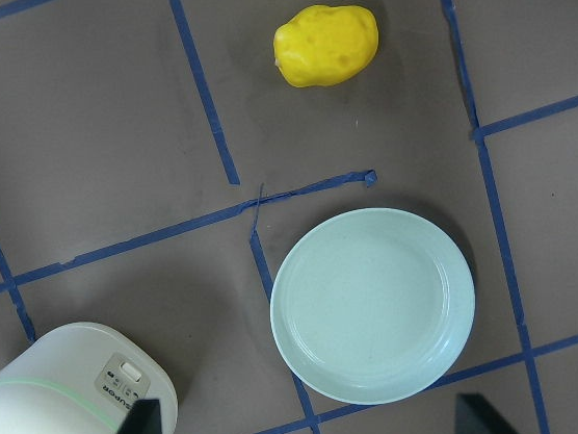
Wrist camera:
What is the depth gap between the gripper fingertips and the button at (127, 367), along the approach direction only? Approximately 24.0 cm.
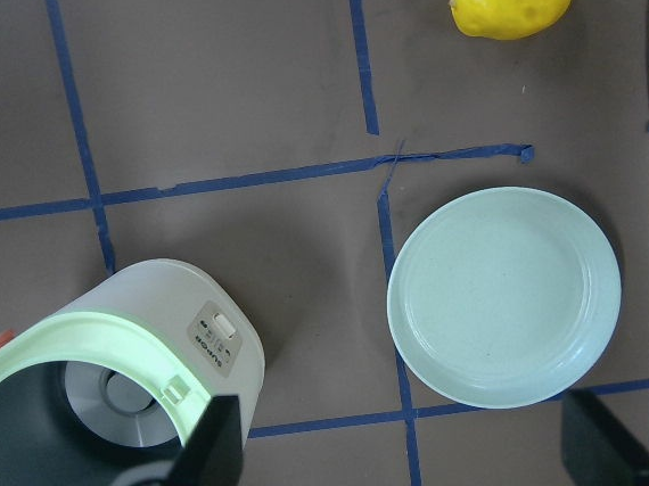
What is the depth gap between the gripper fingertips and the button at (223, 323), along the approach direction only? Approximately 22.1 cm.
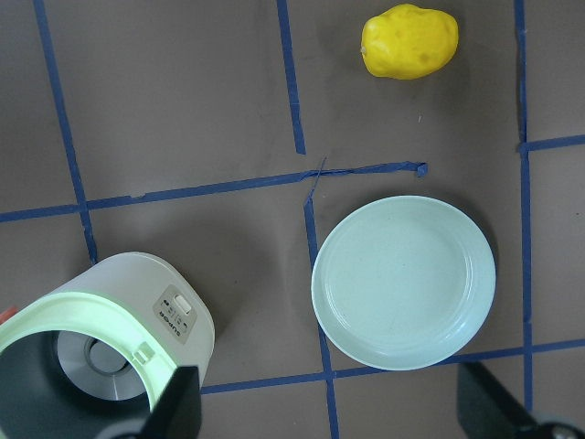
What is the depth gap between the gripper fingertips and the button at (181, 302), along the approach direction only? Approximately 22.9 cm.
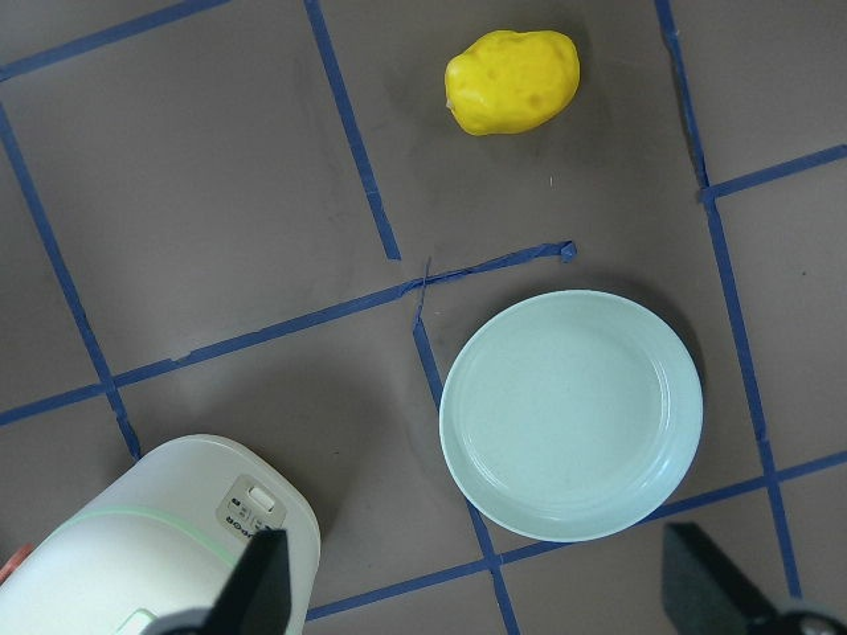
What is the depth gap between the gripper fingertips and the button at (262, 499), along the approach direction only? Approximately 23.7 cm.
